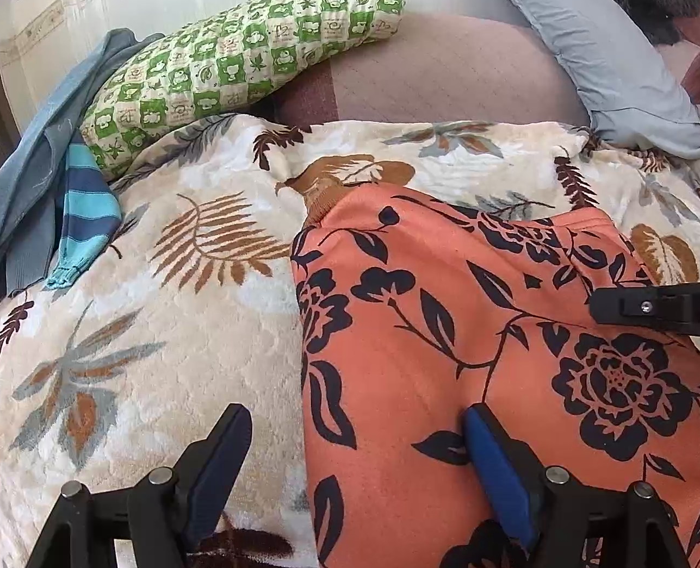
Camera distance of pixel (x=586, y=356)? Use centimetres. A rough figure will do.
=> 12 cm
Give the depth of pixel (x=559, y=340) relative to the camera. Use centimetres. A rough figure will do.
=> 13 cm
Which is closer: pixel (x=338, y=218), pixel (x=433, y=455)?
=> pixel (x=433, y=455)
